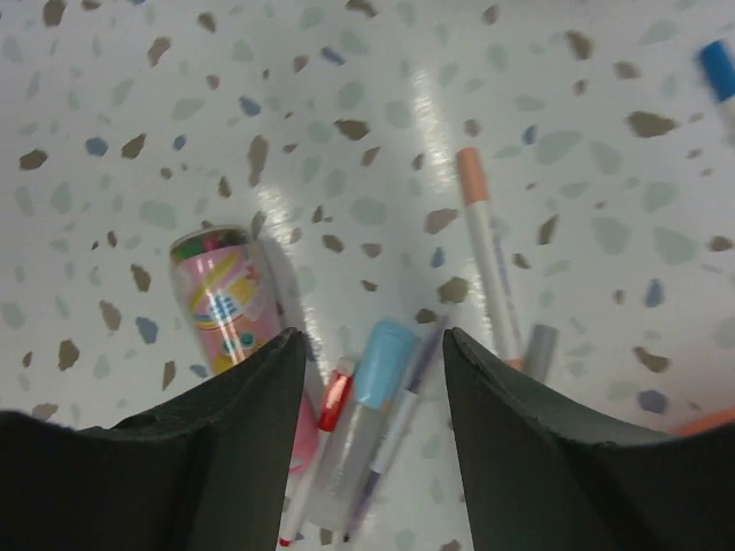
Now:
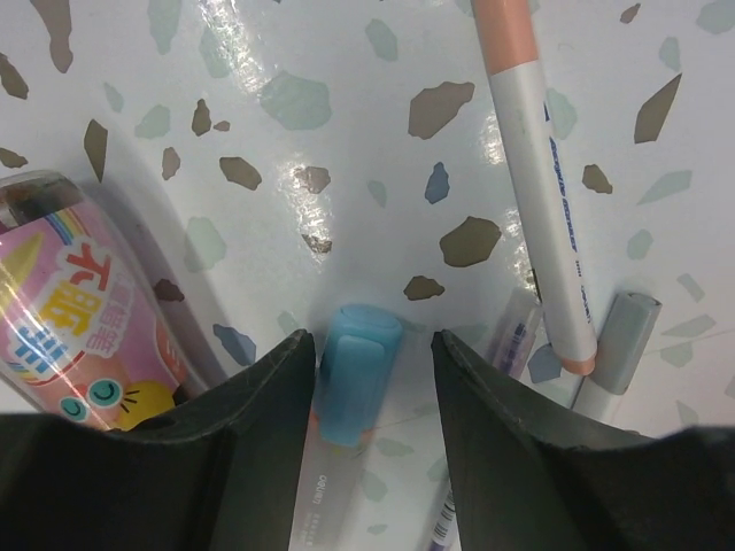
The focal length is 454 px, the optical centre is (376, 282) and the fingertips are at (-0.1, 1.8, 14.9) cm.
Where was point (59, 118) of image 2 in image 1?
[242, 208]
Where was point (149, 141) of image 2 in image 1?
[287, 223]
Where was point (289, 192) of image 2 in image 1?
[358, 256]
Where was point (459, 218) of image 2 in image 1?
[449, 277]
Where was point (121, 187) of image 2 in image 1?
[264, 246]
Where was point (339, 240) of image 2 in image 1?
[381, 284]
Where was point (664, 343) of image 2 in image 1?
[567, 360]
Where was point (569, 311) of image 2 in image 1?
[507, 330]
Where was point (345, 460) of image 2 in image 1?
[370, 422]
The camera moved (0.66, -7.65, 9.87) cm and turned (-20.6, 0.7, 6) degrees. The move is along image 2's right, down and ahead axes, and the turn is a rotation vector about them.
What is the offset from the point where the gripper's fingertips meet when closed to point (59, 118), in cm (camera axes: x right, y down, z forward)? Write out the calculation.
Match in image 1: (242, 208)
Lens distortion: small
Without the rotation = (242, 208) rotated by (20.6, -0.7, -6) degrees = (201, 39)
Parallax in x = 201 - 59 = 142 px
Pixels from centre = 201 - 376 = -175 px
Depth = (focal length · move right - pixels from centre · move ahead) / parallax = (454 · 0.66 - (-175) · 9.87) / 142 = (299.64 - (-1727.25)) / 142 = 2026.89 / 142 = 14.3 cm
Right of the camera ≈ -10.2 cm
Down from the camera ≈ -5.2 cm
From the fingertips = (right, down, depth) - fingertips = (-10.2, -5.2, 14.3) - (-0.1, 1.8, 14.9) = (-10.1, -7.0, -0.6) cm
Is that point where the fingertips would close? no
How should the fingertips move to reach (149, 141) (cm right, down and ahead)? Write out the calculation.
Match in image 1: (287, 223)
Lens distortion: small
Without the rotation = (287, 223) rotated by (20.6, -0.7, -6) degrees = (255, 52)
Parallax in x = 255 - 149 = 106 px
Pixels from centre = 255 - 376 = -121 px
Depth = (focal length · move right - pixels from centre · move ahead) / parallax = (454 · 0.66 - (-121) · 9.87) / 106 = (299.64 - (-1194.27)) / 106 = 1493.91 / 106 = 14.1 cm
Right of the camera = (x - centre x) · depth / focal length = (149 - 376) · 14.1 / 454 = -7.0 cm
Down from the camera = (y - centre y) · depth / focal length = (141 - 282) · 14.1 / 454 = -4.4 cm
From the fingertips = (right, down, depth) - fingertips = (-7.0, -4.4, 14.1) - (-0.1, 1.8, 14.9) = (-6.9, -6.2, -0.8) cm
Is that point where the fingertips would close? no
